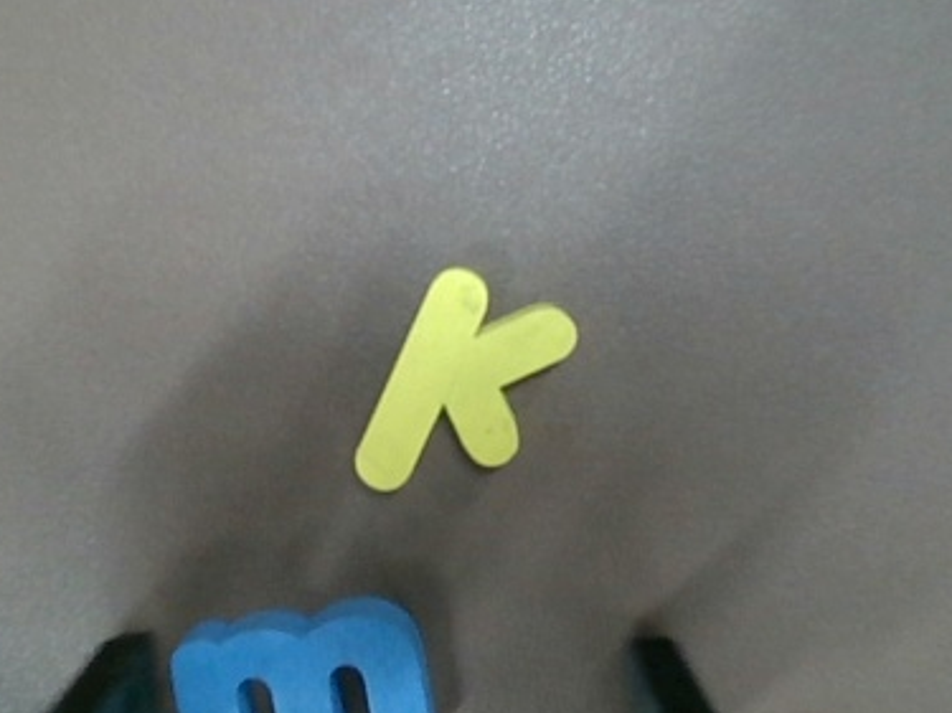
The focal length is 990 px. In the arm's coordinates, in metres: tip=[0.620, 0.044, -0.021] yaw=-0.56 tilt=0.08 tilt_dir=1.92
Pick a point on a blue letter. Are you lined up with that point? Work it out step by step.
Blue letter: at (293, 655)
Spot straight below the gripper: (389, 663)
Offset right in the picture ≈ -0.011 m
Offset up in the picture ≈ 0.011 m
Picture right, in the arm's axes = (cos(yaw), sin(yaw)) = (cos(-0.56), sin(-0.56)) = (0.847, -0.531)
Picture up, in the arm's axes = (-sin(yaw), cos(yaw)) = (0.531, 0.847)
Move = offset right × picture right + offset up × picture up = -0.011 × (0.847, -0.531) + 0.011 × (0.531, 0.847) = (-0.003, 0.015) m
New position = tip + move = (0.620, 0.044) + (-0.003, 0.015) = (0.617, 0.059) m
Length of the move = √((-0.003)² + 0.015²) = 0.015 m
Lined up (within 0.02 m)? 0.015 < 0.02, so yes
